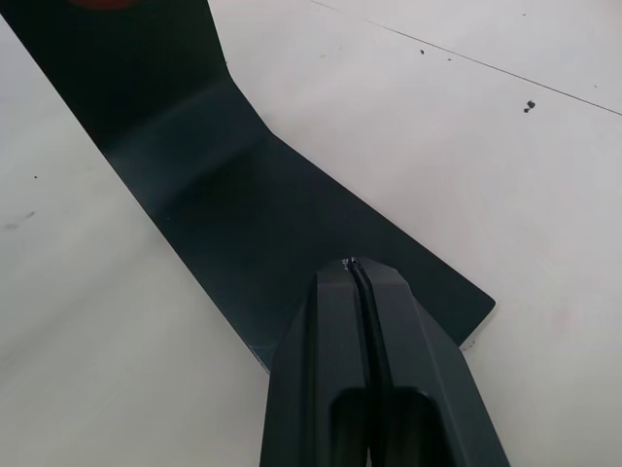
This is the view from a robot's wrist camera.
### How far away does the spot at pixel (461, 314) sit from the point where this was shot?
about 99 mm

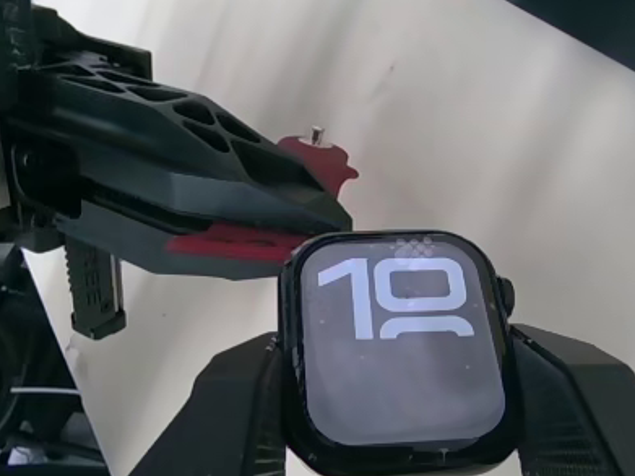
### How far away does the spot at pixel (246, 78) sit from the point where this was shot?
about 287 mm

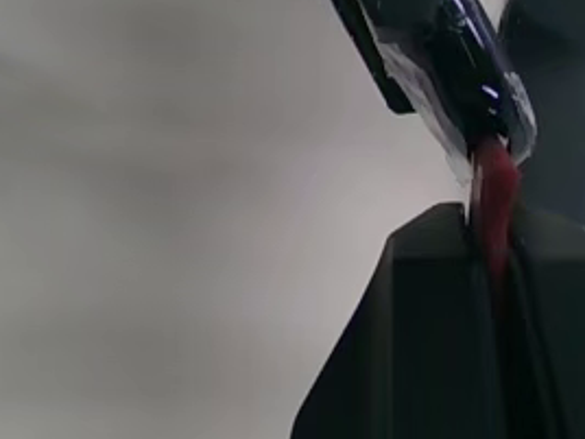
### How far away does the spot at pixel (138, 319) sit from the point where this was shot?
about 168 mm

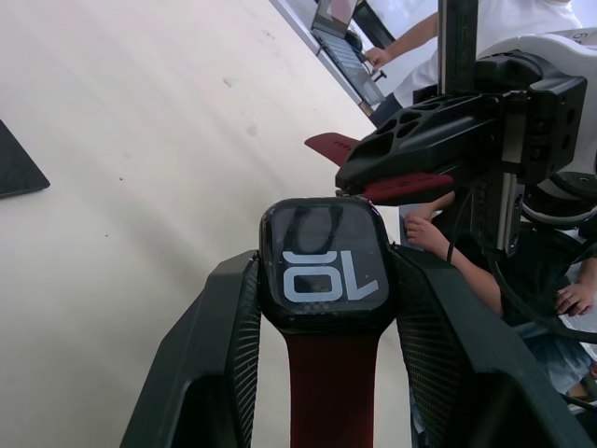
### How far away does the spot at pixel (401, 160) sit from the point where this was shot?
about 112 mm

